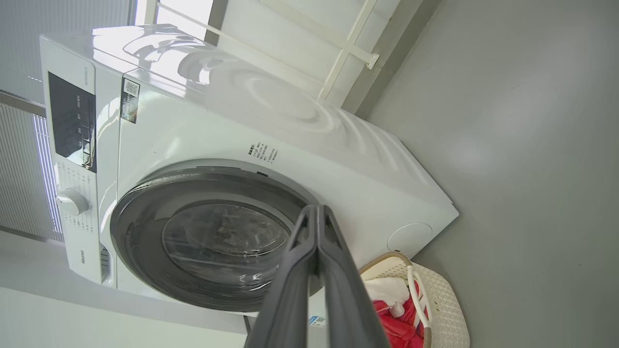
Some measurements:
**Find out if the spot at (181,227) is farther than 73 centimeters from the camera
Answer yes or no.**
No

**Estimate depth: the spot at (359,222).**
Around 49.9 centimeters

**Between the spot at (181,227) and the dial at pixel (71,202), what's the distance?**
Around 19.8 centimeters

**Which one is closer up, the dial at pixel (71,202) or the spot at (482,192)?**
The dial at pixel (71,202)

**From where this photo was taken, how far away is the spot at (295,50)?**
Around 111.9 centimeters

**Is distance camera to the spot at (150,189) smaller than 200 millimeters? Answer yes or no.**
No

